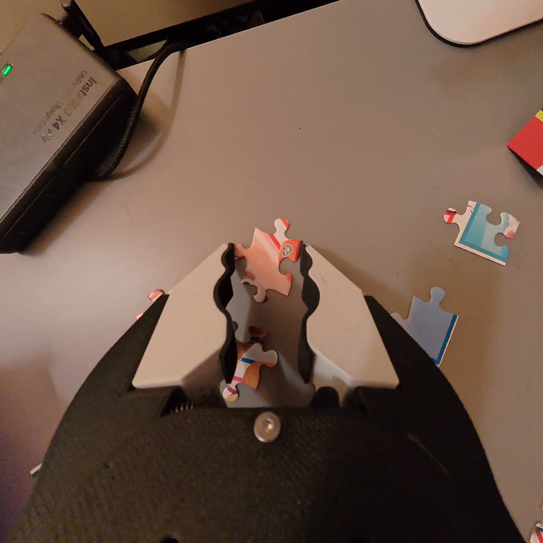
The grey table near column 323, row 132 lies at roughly 6 inches from the camera.
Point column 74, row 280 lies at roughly 6 inches from the camera.
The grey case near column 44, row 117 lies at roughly 5 inches from the camera.
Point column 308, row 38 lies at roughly 6 inches from the camera.
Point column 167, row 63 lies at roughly 6 inches from the camera.
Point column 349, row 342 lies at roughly 3 inches from the camera.
